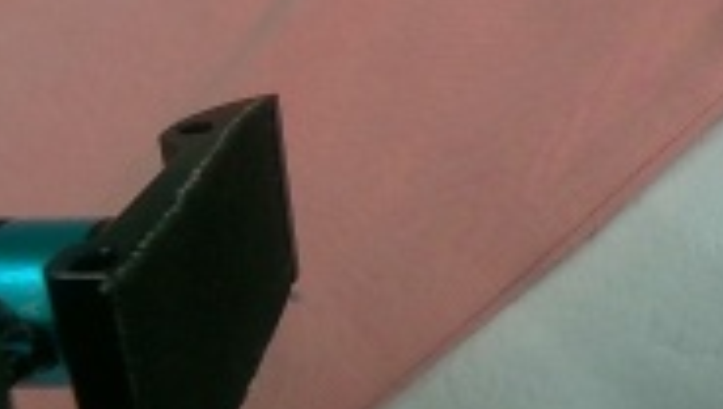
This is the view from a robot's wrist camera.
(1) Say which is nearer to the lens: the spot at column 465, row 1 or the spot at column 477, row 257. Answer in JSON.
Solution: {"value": "spot at column 477, row 257"}
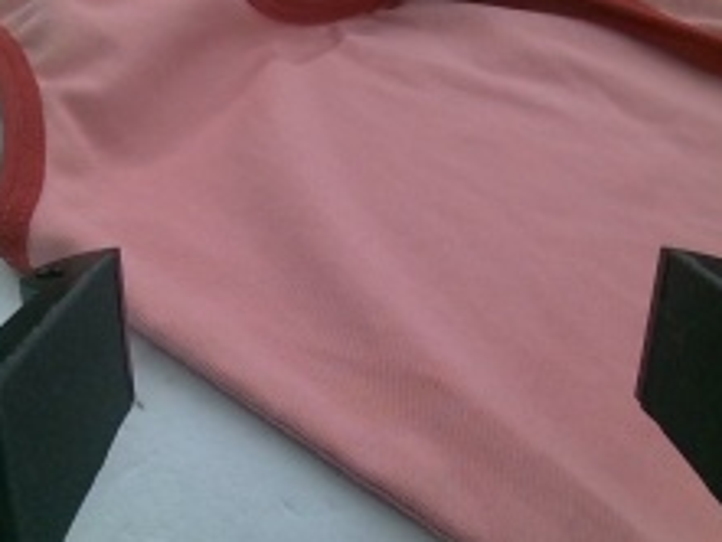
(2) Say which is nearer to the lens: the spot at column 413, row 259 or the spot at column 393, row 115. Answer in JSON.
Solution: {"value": "spot at column 413, row 259"}
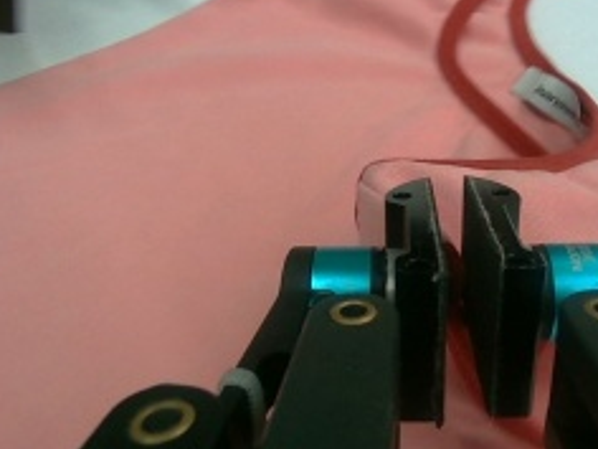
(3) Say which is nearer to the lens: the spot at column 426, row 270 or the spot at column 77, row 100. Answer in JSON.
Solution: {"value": "spot at column 426, row 270"}
